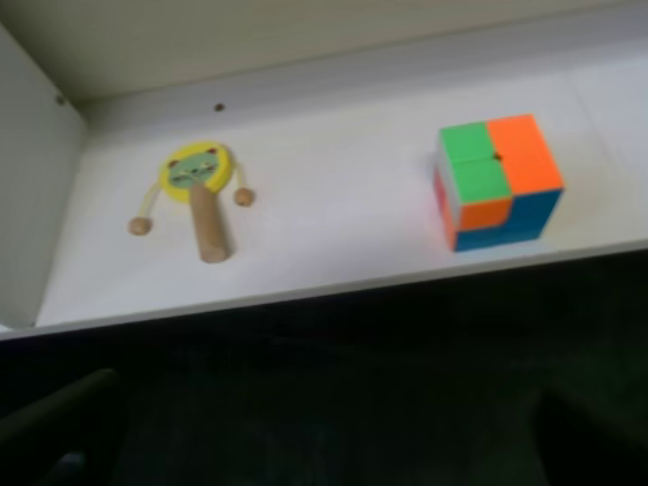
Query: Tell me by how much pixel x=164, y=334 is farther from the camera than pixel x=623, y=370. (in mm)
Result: 68 mm.
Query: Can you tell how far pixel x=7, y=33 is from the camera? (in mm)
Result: 294 mm.
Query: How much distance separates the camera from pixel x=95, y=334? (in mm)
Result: 364 mm.
